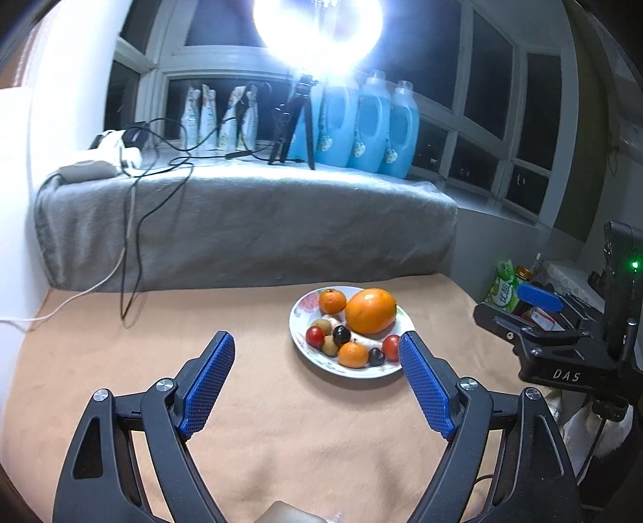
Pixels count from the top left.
What distance is the spot at (x=441, y=305) from the camera at (cm)? Reply in plain English. Roughly 44.1 cm from the viewpoint.
What distance is the spot at (x=301, y=208) from the camera at (cm)? Reply in plain English. Roughly 36.6 cm from the viewpoint.
What distance is the spot at (x=354, y=375) from the camera at (cm)? Reply in plain English. Roughly 25.8 cm from the viewpoint.
What distance is the spot at (x=293, y=395) from the camera at (cm)? Reply in plain English. Roughly 25.4 cm from the viewpoint.
What distance is the spot at (x=175, y=213) from the camera at (cm)? Reply in plain English. Roughly 30.6 cm from the viewpoint.
What distance is the spot at (x=236, y=73) from the camera at (cm)? Reply in plain English. Roughly 74.8 cm from the viewpoint.
